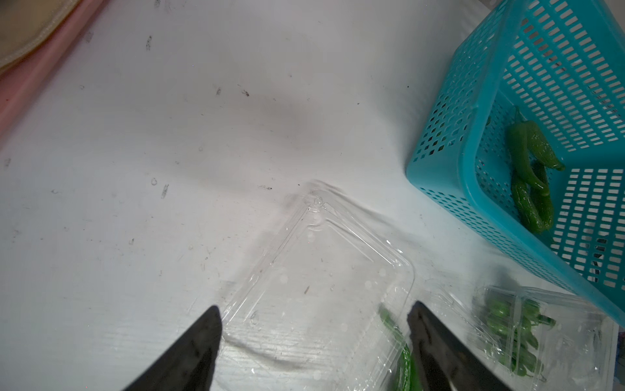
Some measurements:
Please provide the x, y, z coordinates, in inches, of the pepper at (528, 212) in a frame centered at the closed fingertips of the gripper and aligned with the camera (x right, y down, z forward).
Answer: (11.9, -0.9, 8.2)
